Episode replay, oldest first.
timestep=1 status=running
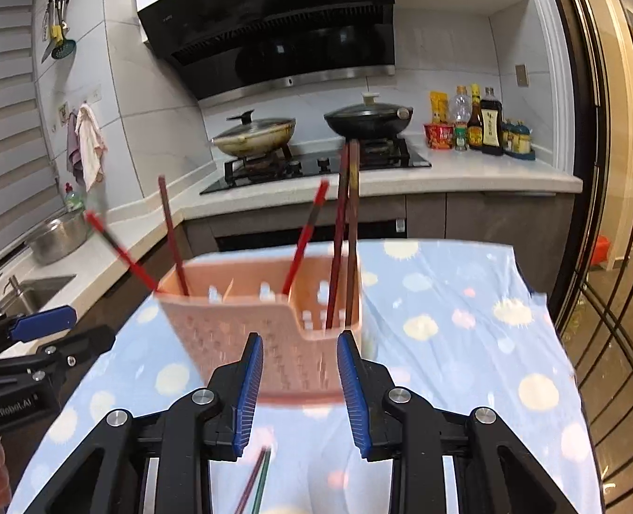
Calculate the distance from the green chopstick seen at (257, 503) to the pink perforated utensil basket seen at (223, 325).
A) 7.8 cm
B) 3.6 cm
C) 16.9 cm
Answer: C)
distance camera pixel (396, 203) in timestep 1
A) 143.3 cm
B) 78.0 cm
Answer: B)
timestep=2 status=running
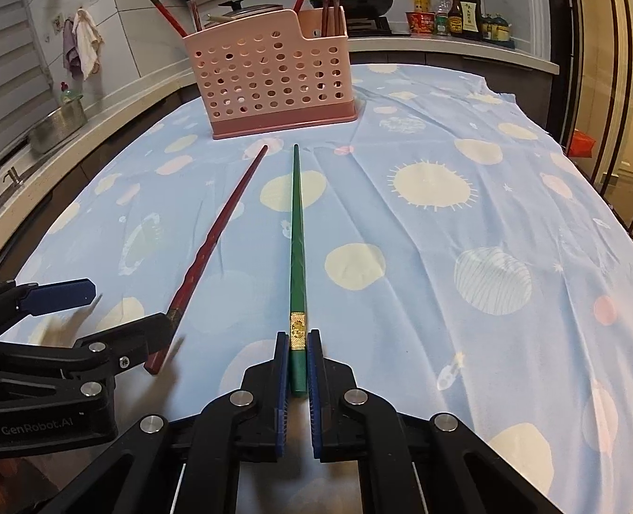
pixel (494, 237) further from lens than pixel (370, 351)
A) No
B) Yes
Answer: B)
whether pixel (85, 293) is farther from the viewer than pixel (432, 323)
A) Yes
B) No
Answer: A)
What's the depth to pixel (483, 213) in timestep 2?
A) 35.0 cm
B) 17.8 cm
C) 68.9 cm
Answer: B)
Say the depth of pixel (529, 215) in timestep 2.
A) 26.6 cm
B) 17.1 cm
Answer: B)
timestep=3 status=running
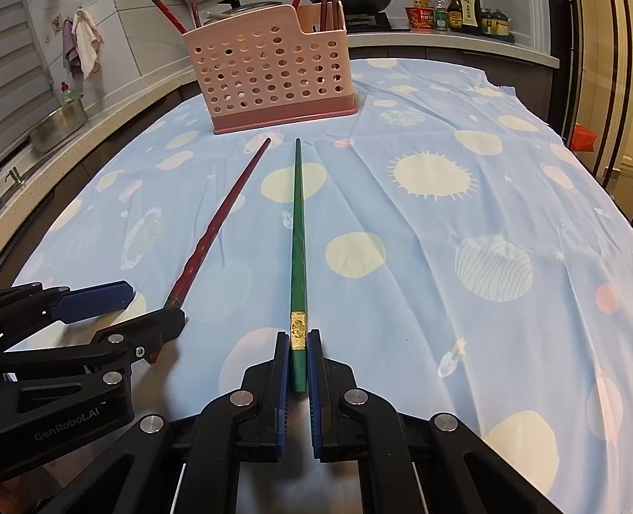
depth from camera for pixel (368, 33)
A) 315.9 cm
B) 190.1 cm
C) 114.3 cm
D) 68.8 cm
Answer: D)
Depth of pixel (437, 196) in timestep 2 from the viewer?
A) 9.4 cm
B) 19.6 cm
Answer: B)
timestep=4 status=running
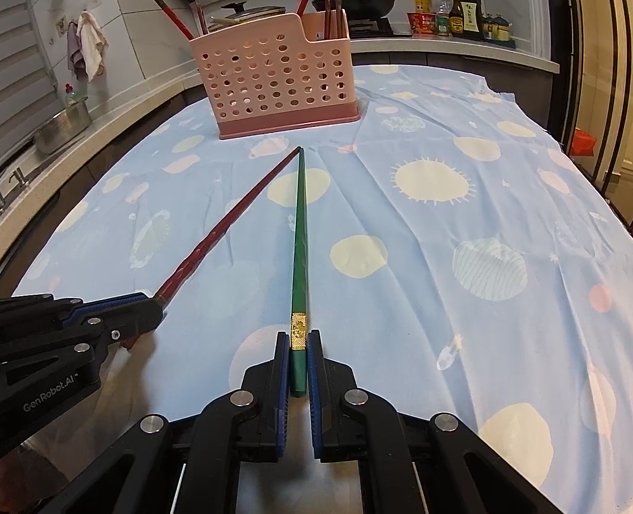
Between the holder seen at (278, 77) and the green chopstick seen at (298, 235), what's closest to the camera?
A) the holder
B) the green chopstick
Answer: B)
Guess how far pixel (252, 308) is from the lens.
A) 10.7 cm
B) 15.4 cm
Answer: B)
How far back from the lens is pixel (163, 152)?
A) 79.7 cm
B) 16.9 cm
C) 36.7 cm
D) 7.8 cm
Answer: C)
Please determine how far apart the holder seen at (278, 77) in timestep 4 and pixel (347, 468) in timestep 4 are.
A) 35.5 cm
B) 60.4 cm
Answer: A)
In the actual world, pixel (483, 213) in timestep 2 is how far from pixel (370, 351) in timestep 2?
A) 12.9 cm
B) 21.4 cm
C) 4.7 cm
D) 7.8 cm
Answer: A)
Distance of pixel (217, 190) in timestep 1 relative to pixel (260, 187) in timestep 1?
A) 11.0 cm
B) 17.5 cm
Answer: B)
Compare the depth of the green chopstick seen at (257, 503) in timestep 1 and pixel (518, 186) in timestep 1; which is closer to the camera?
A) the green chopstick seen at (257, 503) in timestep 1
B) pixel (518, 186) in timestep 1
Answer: A)
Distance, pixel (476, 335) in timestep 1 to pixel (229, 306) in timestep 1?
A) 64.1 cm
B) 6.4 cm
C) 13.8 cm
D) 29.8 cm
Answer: D)
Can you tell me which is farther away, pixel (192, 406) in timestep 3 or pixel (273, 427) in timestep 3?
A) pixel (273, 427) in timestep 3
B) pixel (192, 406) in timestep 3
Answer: B)
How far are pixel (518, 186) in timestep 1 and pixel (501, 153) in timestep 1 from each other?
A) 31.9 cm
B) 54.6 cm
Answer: A)
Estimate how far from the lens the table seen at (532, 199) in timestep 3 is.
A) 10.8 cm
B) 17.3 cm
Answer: B)
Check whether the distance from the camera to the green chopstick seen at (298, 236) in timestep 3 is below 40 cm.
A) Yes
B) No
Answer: A)
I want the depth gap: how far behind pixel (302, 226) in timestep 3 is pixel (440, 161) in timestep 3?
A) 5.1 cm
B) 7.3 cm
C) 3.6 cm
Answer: C)
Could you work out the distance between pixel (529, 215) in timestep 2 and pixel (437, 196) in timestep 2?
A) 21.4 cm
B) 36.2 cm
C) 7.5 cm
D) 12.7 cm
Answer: C)
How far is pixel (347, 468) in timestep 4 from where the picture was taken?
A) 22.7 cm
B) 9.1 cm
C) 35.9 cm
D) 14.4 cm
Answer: B)
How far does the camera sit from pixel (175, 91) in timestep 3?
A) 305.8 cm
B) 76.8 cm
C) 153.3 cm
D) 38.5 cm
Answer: B)
